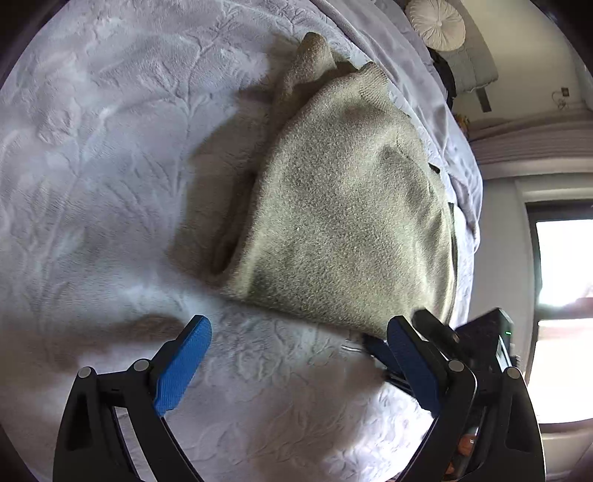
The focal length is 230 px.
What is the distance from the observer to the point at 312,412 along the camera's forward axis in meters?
0.144

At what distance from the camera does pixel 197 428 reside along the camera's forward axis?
9.7 centimetres

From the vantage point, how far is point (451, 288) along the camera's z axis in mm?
341

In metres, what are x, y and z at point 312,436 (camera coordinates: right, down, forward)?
(0.011, 0.141, 0.136)

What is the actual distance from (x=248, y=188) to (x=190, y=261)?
56 millimetres

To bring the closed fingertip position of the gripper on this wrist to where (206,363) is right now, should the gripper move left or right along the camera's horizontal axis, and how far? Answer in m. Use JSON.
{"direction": "left", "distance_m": 0.051}

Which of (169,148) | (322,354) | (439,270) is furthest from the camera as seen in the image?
(439,270)

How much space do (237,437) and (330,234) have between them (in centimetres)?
15.6

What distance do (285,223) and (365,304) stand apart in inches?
3.98

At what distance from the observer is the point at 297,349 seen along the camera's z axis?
0.485 ft

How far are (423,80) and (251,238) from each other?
1.921ft

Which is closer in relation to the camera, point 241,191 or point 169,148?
point 169,148

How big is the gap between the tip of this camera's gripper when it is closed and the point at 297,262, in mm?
35

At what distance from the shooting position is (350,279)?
177 millimetres

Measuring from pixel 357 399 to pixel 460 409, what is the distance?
160 millimetres

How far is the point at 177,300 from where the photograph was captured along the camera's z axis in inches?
4.27

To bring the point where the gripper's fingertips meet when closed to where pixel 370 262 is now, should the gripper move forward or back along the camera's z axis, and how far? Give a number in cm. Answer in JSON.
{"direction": "forward", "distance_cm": 6.0}

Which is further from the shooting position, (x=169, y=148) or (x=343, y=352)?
(x=343, y=352)

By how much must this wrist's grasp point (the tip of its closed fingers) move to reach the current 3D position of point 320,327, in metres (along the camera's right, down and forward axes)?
(0.017, 0.020, 0.033)

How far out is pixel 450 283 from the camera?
325 mm

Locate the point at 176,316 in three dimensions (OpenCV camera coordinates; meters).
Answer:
(-0.065, 0.033, 0.107)

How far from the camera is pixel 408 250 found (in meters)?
0.229

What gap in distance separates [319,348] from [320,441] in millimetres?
82

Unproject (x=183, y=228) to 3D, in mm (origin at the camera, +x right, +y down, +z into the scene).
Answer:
(-61, -13, 113)

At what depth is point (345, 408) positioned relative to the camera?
16.4 centimetres

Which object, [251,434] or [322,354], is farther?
[322,354]

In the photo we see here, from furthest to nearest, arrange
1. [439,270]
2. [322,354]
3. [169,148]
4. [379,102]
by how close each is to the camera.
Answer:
1. [439,270]
2. [379,102]
3. [322,354]
4. [169,148]
